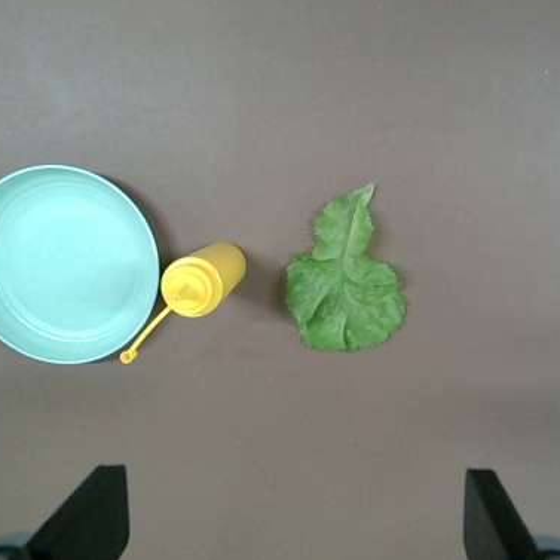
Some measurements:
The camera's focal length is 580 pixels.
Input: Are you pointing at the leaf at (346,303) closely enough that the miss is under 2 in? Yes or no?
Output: Yes.
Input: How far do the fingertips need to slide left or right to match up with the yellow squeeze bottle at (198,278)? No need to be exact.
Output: Roughly 9 cm to the left.
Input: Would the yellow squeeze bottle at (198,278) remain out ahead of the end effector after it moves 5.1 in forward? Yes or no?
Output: Yes.
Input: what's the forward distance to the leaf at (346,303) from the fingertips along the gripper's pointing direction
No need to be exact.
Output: Something like 41 cm.
